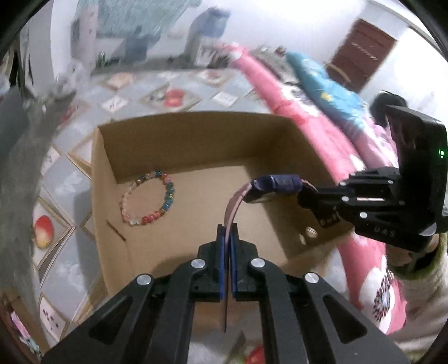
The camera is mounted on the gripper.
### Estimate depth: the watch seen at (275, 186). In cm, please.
Its depth is about 13.0 cm.

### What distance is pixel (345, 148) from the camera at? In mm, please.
I'd estimate 478 mm.

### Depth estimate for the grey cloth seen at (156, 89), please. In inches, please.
Maybe 14.5 in.

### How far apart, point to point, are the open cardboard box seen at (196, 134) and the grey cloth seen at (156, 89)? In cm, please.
roughly 27.1 cm

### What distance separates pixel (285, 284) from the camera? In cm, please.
Approximately 6.2 cm.

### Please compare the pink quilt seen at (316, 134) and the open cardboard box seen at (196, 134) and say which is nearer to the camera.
the open cardboard box

